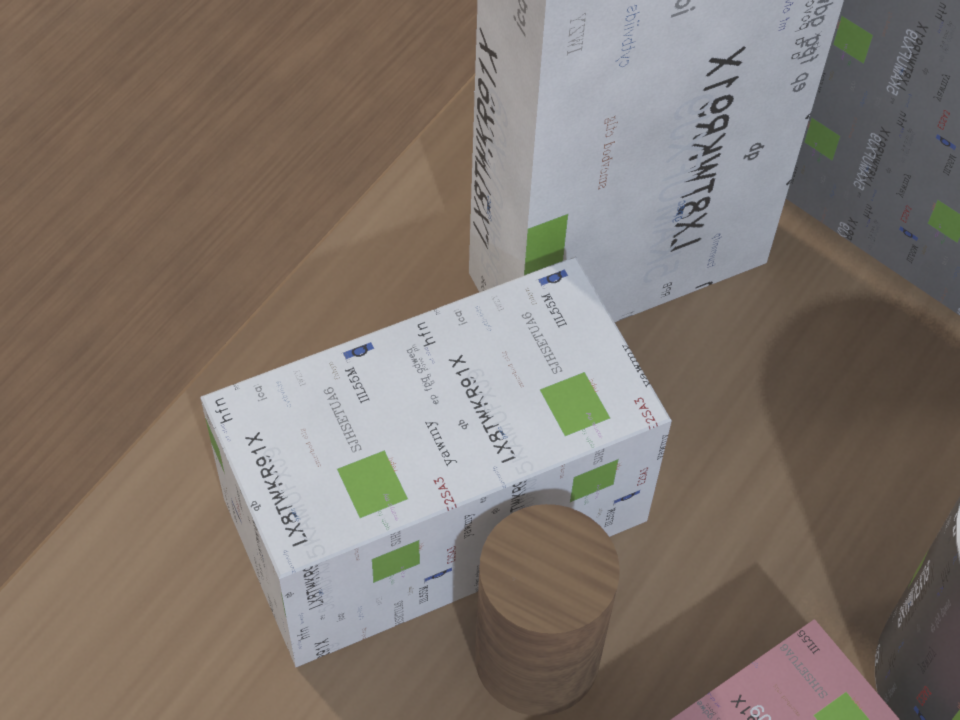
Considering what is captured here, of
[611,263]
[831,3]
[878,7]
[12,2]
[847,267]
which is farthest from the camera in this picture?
[12,2]

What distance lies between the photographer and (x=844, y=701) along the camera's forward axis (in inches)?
20.53

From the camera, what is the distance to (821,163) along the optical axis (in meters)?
0.628

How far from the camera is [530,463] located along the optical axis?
51.9 centimetres

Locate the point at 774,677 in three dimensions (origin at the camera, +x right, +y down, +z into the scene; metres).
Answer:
(0.088, 0.094, 0.525)

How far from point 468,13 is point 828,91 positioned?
0.993 m

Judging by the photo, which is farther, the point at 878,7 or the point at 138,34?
the point at 138,34

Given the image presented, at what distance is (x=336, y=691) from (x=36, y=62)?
1083 millimetres

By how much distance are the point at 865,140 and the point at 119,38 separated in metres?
1.054

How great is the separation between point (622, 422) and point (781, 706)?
0.314ft

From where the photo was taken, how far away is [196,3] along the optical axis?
1.558m

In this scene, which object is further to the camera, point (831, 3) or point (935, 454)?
point (935, 454)

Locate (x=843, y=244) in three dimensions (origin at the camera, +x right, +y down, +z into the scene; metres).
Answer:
(0.133, -0.042, 0.648)

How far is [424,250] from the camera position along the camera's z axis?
642mm

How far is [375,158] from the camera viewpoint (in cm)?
147.7

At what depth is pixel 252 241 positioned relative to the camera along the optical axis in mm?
1431

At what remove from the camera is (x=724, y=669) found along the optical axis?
1.847ft

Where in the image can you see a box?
(431, 452)
